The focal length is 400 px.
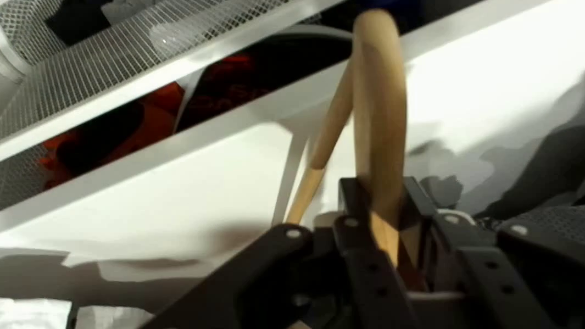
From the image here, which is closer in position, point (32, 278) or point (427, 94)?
point (427, 94)

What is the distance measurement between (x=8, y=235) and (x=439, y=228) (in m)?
0.245

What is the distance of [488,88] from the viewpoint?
0.211m

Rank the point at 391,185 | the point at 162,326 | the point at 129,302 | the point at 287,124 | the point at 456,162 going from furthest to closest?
the point at 129,302 > the point at 456,162 > the point at 287,124 > the point at 391,185 > the point at 162,326

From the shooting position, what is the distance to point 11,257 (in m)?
0.264

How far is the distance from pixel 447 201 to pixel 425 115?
0.156 m

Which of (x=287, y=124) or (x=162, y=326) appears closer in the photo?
(x=162, y=326)

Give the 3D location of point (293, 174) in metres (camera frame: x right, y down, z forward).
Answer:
(0.000, 0.006, 0.248)

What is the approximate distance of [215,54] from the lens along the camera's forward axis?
0.240 meters

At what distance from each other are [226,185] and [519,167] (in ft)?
0.773

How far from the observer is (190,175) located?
224mm

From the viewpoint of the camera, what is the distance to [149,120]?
13.18 inches

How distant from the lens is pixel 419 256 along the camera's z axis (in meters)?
0.135

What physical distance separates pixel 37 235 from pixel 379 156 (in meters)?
0.219

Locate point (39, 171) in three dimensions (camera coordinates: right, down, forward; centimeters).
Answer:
(-22.7, 0.6, 37.0)

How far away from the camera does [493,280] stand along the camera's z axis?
0.288ft

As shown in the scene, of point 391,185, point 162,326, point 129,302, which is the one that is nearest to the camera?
point 162,326

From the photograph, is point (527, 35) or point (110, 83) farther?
point (110, 83)

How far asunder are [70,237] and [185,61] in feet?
0.430

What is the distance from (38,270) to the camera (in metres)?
0.288

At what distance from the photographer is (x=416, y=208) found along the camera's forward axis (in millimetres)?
136

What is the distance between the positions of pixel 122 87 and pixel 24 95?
0.160 meters

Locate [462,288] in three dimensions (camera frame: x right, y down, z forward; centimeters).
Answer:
(4.2, 3.1, 9.8)
